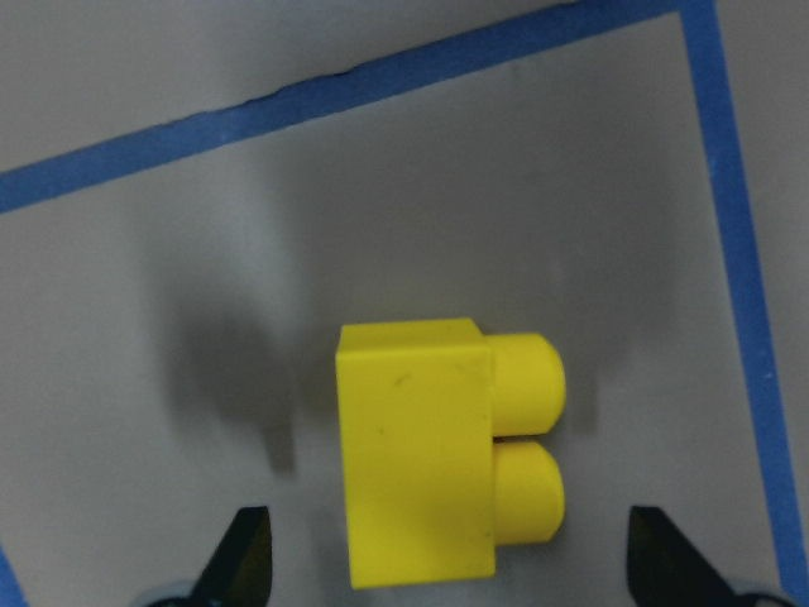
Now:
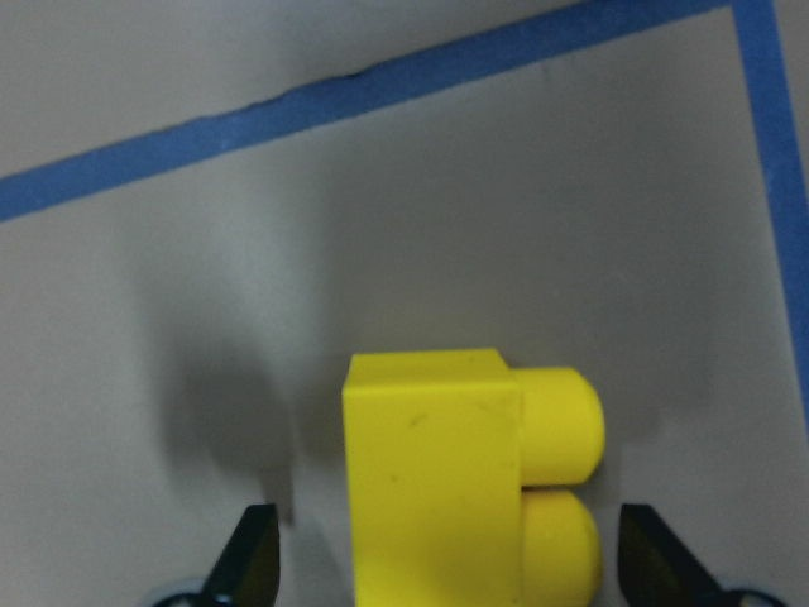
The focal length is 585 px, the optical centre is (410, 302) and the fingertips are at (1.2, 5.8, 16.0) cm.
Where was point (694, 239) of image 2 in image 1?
[645, 218]
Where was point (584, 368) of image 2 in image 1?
[548, 333]
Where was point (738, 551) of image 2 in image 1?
[688, 494]
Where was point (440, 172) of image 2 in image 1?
[419, 158]
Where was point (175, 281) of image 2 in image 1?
[177, 260]
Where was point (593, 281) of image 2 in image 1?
[556, 256]
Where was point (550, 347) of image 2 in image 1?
[519, 314]
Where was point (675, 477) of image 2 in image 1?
[628, 426]
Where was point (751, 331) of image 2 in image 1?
[696, 299]
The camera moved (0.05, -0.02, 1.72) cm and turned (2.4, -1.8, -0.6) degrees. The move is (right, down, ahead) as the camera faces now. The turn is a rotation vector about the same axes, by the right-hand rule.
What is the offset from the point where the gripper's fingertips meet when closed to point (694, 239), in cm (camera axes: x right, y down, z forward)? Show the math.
Match in image 1: (645, 218)
Lens distortion: small
Without the rotation = (645, 218) rotated by (-2.4, 1.8, 0.6) degrees = (666, 245)
Disparity in x = 666 - 694 = -28 px
Pixels from centre = 666 - 410 = 256 px
Depth = (focal length * move right - pixels from centre * move ahead) / disparity = (585 * 0.05 - 256 * 1.72) / (-28) = (29.25 - 440.32) / (-28) = -411.07 / (-28) = 14.7 cm
Right of the camera = (x - centre x) * depth / focal length = (694 - 410) * 14.7 / 585 = 7.1 cm
Down from the camera = (y - centre y) * depth / focal length = (239 - 302) * 14.7 / 585 = -1.6 cm
Offset = (right, down, depth) - fingertips = (7.1, -1.6, 14.7) - (1.2, 5.8, 16.0) = (5.9, -7.4, -1.3) cm
If I closed now, would that point be between the fingertips? no
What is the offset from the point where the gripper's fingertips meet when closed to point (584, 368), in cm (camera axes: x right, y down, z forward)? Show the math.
Match in image 1: (548, 333)
Lens distortion: small
Without the rotation = (548, 333) rotated by (-2.4, 1.8, 0.6) degrees = (568, 360)
Disparity in x = 568 - 584 = -16 px
Pixels from centre = 568 - 410 = 158 px
Depth = (focal length * move right - pixels from centre * move ahead) / disparity = (585 * 0.05 - 158 * 1.72) / (-16) = (29.25 - 271.76) / (-16) = -242.51 / (-16) = 15.2 cm
Right of the camera = (x - centre x) * depth / focal length = (584 - 410) * 15.2 / 585 = 4.5 cm
Down from the camera = (y - centre y) * depth / focal length = (368 - 302) * 15.2 / 585 = 1.7 cm
Offset = (right, down, depth) - fingertips = (4.5, 1.7, 15.2) - (1.2, 5.8, 16.0) = (3.3, -4.1, -0.8) cm
If I closed now, would that point be between the fingertips? no
